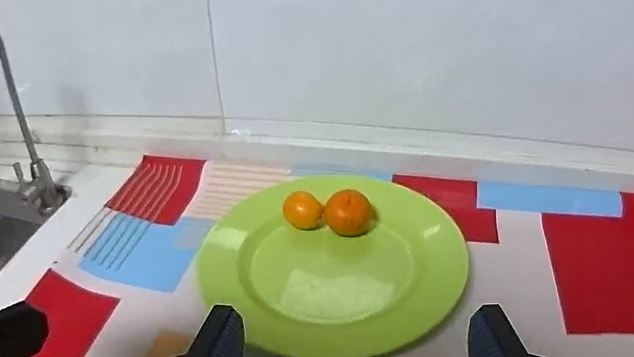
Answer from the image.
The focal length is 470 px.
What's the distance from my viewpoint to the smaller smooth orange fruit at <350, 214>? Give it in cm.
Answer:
39.9 centimetres
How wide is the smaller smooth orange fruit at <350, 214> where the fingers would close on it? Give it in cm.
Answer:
4.2 centimetres
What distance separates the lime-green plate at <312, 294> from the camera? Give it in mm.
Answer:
358 millimetres
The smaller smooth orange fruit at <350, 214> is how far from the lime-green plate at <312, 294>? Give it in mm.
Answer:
78 millimetres
